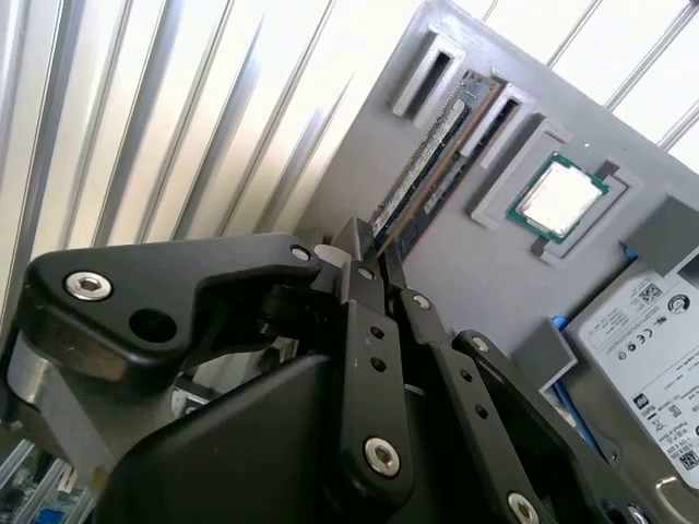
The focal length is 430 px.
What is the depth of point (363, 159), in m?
0.222
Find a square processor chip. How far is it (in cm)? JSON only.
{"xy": [561, 191], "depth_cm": 21.3}
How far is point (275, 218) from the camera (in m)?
0.241
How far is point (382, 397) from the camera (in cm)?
7.5
